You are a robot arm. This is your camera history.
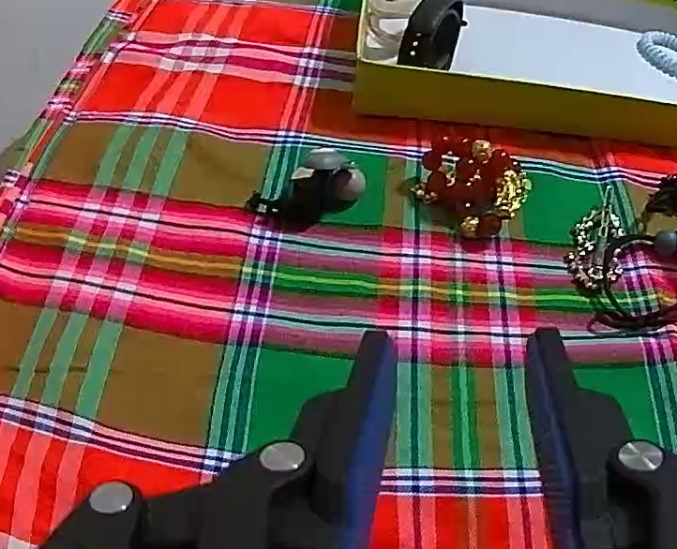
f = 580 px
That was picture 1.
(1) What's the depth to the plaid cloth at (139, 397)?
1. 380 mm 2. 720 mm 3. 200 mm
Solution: 3. 200 mm
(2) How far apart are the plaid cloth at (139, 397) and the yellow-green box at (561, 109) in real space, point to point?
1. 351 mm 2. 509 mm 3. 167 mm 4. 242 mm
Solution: 4. 242 mm
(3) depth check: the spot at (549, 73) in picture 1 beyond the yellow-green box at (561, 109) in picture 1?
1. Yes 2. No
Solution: 1. Yes
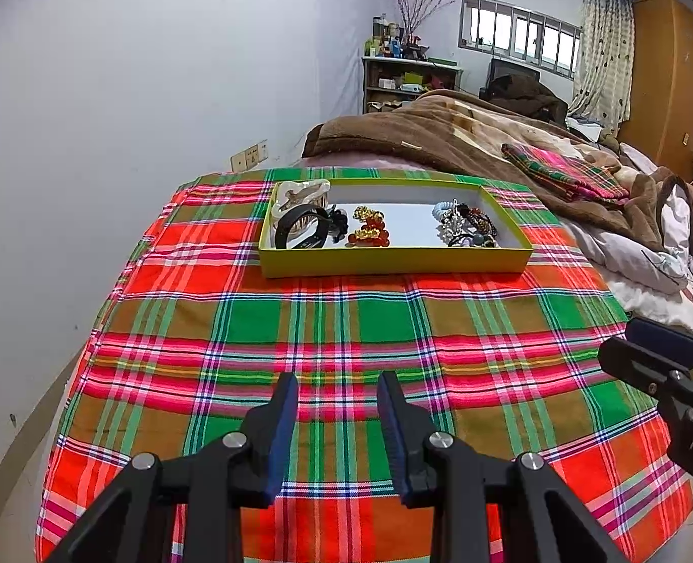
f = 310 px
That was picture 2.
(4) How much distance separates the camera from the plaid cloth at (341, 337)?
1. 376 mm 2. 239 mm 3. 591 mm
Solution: 2. 239 mm
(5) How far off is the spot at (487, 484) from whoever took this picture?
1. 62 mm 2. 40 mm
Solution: 1. 62 mm
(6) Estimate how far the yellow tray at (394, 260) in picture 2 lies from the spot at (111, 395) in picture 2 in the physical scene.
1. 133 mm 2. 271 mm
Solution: 2. 271 mm
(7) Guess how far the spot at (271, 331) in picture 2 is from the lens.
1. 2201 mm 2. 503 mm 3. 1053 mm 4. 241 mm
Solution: 4. 241 mm
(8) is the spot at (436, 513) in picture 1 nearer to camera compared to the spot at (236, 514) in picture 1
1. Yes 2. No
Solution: 2. No
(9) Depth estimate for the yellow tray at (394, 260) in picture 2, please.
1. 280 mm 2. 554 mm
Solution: 1. 280 mm
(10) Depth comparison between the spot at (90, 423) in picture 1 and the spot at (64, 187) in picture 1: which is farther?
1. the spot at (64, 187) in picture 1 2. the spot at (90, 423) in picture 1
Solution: 1. the spot at (64, 187) in picture 1
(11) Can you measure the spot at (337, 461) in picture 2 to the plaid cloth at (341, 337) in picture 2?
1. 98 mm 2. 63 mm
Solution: 1. 98 mm
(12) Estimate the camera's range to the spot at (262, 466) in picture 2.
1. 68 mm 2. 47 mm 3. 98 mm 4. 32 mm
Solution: 1. 68 mm
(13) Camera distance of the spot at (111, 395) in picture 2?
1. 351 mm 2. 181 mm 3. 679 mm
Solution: 2. 181 mm
